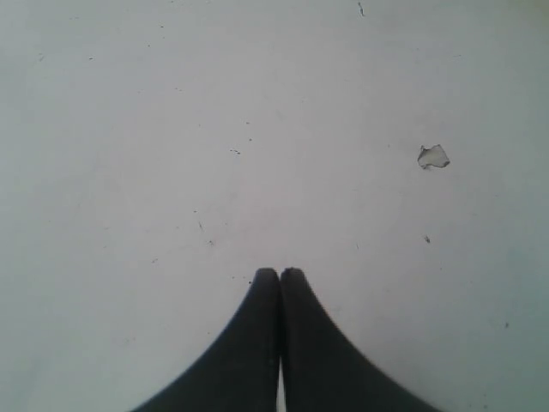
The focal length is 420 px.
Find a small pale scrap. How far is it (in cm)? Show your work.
Position in the image: (433, 156)
Opposite edges: (418, 157), (447, 156)
Size in the image = sqrt((447 - 418)**2 + (157 - 156)**2) = 29 px
Physical size ~ 1.9 cm
Depth = focal length * physical size / size in the image = 420 * 1.9 / 29 = 27.5 cm
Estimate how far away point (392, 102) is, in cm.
32.8
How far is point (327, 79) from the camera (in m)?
0.36
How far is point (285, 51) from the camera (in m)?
0.39
